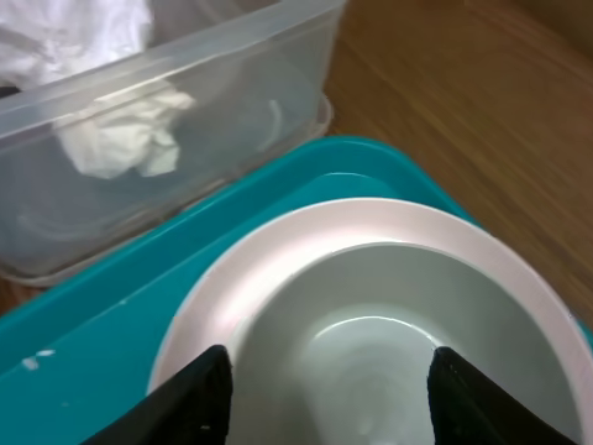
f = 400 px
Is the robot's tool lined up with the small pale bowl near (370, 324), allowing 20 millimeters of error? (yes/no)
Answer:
No.
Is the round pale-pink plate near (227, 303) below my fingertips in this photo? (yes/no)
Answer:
No.
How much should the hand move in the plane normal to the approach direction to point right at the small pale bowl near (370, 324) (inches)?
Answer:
right: 0.7 and down: 2.1
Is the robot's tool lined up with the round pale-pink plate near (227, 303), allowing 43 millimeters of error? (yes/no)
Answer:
No.
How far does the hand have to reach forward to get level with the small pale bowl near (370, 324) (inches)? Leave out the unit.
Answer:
3.2
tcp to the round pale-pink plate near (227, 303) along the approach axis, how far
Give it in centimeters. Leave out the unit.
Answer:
7.5
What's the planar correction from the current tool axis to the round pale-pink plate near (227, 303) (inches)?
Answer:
left: 1.8 and down: 1.4
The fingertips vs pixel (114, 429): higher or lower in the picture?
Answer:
Higher.
